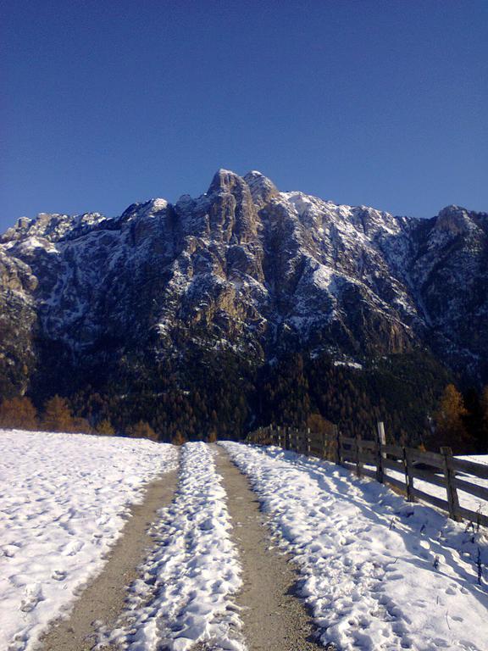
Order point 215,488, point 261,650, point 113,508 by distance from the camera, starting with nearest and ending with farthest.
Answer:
1. point 261,650
2. point 113,508
3. point 215,488

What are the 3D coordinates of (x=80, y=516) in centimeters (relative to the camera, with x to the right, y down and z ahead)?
(-465, 542, 1070)

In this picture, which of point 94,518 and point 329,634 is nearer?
point 329,634

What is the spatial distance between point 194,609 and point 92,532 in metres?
4.75

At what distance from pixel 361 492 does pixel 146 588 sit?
9.23 metres

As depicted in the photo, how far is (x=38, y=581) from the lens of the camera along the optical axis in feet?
22.7

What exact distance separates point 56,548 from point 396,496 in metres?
9.99

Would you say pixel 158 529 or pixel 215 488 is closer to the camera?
pixel 158 529

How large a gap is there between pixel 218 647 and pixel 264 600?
144cm

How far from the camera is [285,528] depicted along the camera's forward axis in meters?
9.94

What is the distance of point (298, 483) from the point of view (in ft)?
49.5

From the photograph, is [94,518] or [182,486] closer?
[94,518]

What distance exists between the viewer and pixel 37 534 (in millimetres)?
9273

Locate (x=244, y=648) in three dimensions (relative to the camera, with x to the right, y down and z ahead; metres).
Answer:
(0.01, 4.33, 5.05)

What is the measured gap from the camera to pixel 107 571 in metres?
7.50

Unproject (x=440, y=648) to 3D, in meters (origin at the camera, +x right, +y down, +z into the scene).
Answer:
(2.55, 4.19, 4.88)

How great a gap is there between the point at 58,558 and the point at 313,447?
57.2 feet

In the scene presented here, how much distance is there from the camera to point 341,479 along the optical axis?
1589cm

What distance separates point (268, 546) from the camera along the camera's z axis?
8844 millimetres

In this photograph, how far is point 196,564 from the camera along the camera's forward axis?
303 inches

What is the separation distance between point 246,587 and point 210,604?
954mm

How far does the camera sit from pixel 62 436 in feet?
112

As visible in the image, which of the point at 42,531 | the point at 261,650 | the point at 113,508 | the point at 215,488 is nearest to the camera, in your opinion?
the point at 261,650
